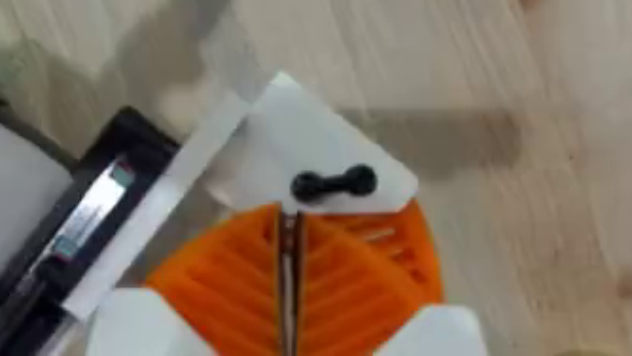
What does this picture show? It shows a blurry close view of orange ribbed gripper fingers by a white piece and a small black dumbbell-shaped object, above a pale wood-grained surface.
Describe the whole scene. Orange ribbed gripper fingers with white parts come in from the bottom, near a white flat-looking piece and a small black object with two rounded ends. On the left is a black object with a shiny silver strip, next to something pale grey. The background is a light wood-grained surface with soft shadows, and the image is blurry.
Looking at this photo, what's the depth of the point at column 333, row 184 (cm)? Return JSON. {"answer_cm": 18.5}
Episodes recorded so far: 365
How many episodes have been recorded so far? 365 episodes
